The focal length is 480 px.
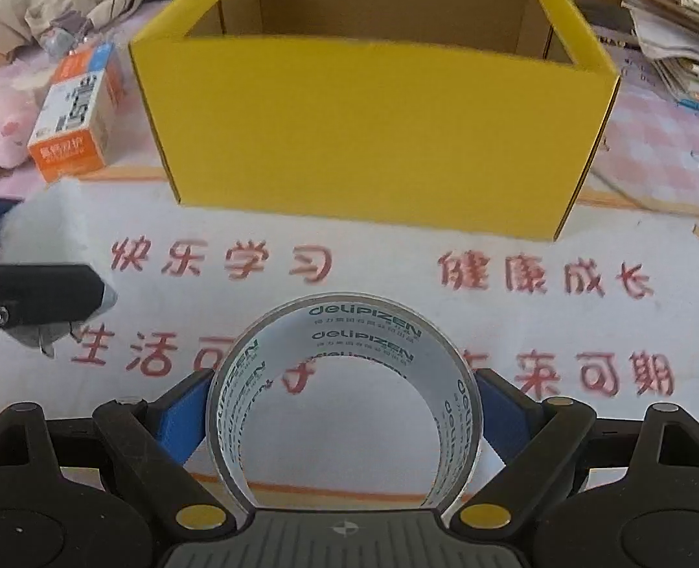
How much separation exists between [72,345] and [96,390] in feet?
0.113

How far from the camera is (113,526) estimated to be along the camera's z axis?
0.050 m

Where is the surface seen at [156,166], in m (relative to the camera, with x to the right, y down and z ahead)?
(-0.138, -0.083, 0.320)

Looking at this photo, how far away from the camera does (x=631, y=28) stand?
0.490 metres

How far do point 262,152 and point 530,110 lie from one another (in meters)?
0.140

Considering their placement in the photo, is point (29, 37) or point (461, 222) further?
point (29, 37)

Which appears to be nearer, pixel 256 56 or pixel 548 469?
pixel 548 469

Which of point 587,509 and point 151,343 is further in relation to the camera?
point 151,343

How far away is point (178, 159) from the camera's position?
0.264 m

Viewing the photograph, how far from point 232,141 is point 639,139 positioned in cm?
33.0

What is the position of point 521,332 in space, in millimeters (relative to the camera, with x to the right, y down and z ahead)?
(90, 26, 243)

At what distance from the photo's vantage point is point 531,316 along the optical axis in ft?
0.819

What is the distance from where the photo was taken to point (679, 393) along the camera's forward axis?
21.8 cm

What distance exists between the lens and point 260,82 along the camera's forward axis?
0.213m

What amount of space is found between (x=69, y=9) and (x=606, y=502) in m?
0.642

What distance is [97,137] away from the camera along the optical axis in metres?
0.308

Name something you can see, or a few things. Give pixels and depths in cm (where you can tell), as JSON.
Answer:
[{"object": "clear tape roll", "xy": [343, 381]}, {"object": "yellow box", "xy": [372, 122], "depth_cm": 22.6}, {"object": "mat", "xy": [650, 232], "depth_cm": 28.5}, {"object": "carton", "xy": [77, 118], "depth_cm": 29.6}, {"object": "white adapter", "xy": [48, 229], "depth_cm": 14.1}]

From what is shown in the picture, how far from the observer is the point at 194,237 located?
0.924 ft
